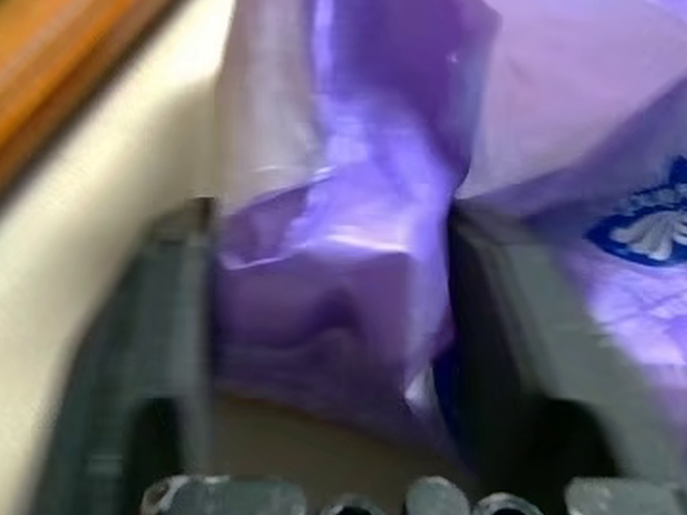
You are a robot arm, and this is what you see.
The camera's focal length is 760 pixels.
Along the camera's viewing axis, how much farther is the point at x=626, y=87 than the point at x=519, y=368, in mm?
Answer: 24 millimetres more distance.
Find the distance between the soft purple wrap near x=431, y=108 and the camera. In mm, please.
Answer: 101 millimetres or so.
I need to know: is the point at x=532, y=347 over 200 millimetres from the camera? True or false?
Answer: false
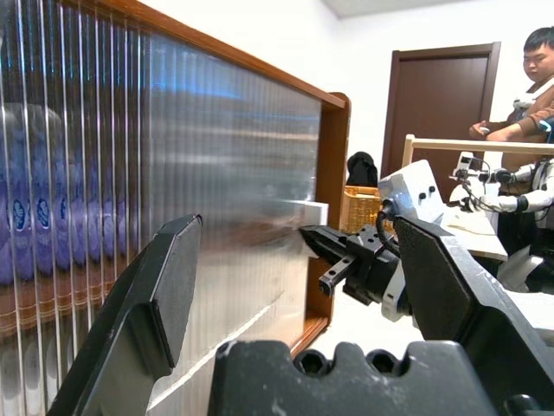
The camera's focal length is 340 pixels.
Find the distance between the point at x=281, y=181 and the camera. In mm, please.
Answer: 363 millimetres or so.
I need to know: is the point at x=392, y=251 over 700 millimetres from the camera? True or false?
Answer: false
